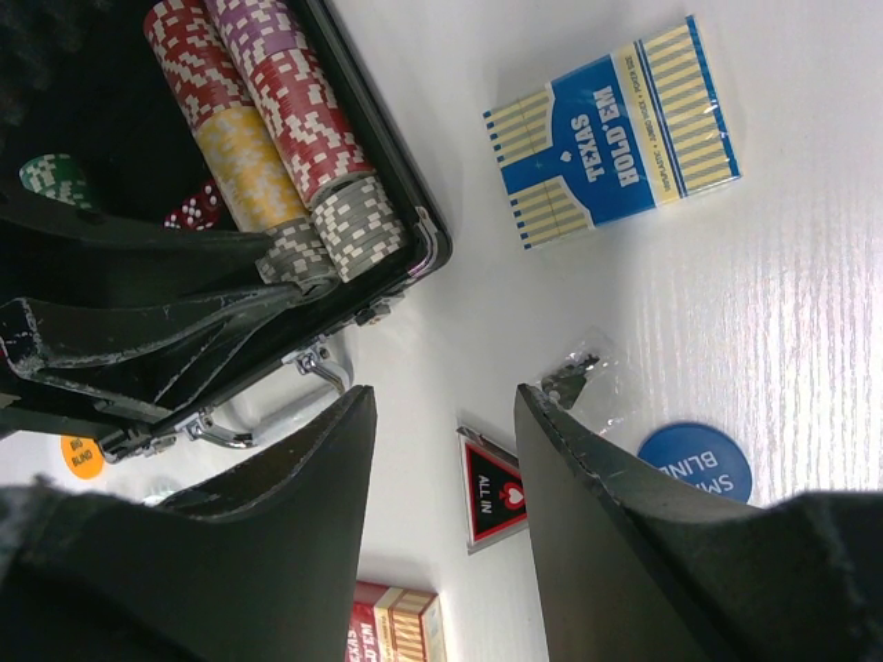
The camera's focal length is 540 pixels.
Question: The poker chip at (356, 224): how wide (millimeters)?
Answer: 35 mm

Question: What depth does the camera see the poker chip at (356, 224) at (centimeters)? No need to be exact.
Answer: 25 cm

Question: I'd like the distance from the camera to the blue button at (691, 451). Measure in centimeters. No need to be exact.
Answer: 24 cm

